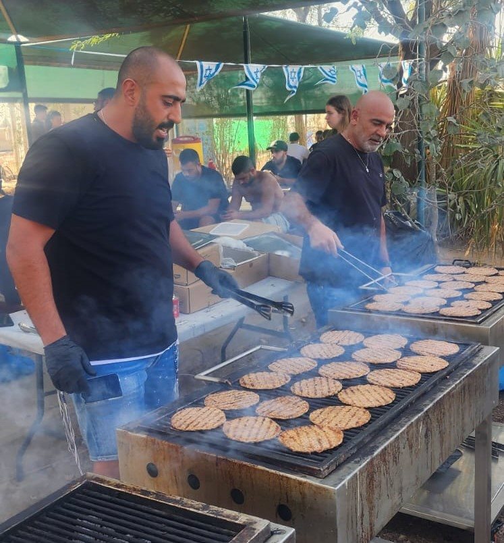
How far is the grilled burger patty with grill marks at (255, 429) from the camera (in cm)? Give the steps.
Opposite edges: (222, 429), (280, 429)
Physical span ~ 19.4 cm
Span in the image = 280 - 222 = 58 px
Focal length ~ 600 px
Distance = focal length * physical span / span in the image = 600 * 19.4 / 58 = 200.7 cm
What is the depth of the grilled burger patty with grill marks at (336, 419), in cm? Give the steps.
Opposite edges: (309, 417), (371, 417)
Physical span ~ 21.4 cm
Span in the image = 371 - 309 = 62 px
Distance = focal length * physical span / span in the image = 600 * 21.4 / 62 = 207.1 cm
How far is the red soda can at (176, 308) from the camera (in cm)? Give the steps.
Opposite edges: (175, 295), (176, 319)
Physical span ~ 16.7 cm
Span in the image = sqrt((176 - 175)**2 + (319 - 295)**2) = 24 px
Distance = focal length * physical span / span in the image = 600 * 16.7 / 24 = 417.5 cm
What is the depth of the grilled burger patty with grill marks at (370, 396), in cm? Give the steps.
Opposite edges: (337, 396), (395, 396)
Physical span ~ 21.8 cm
Span in the image = 395 - 337 = 58 px
Distance = focal length * physical span / span in the image = 600 * 21.8 / 58 = 225.5 cm
